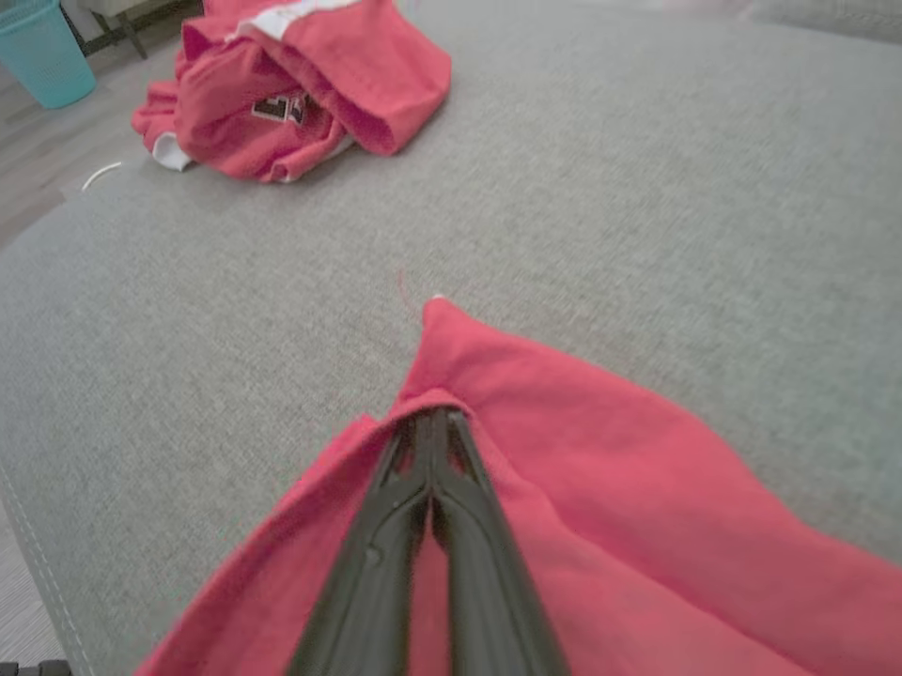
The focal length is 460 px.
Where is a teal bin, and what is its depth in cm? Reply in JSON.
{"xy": [27, 36], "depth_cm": 123.6}
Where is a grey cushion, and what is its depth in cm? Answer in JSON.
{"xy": [704, 198], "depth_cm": 16.5}
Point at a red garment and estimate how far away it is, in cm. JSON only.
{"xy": [691, 583], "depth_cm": 8.8}
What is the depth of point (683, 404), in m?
0.125
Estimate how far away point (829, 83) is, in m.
0.197
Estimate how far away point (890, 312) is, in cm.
12.6
